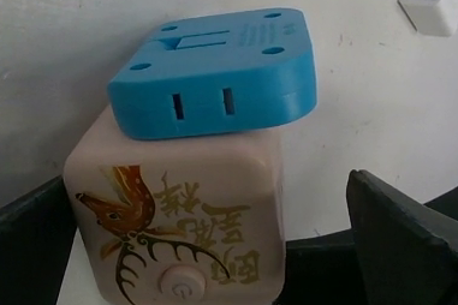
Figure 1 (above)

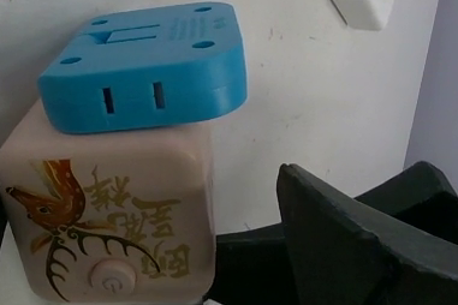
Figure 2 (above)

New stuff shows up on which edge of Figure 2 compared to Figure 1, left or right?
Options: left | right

right

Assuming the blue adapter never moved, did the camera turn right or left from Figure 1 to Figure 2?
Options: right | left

right

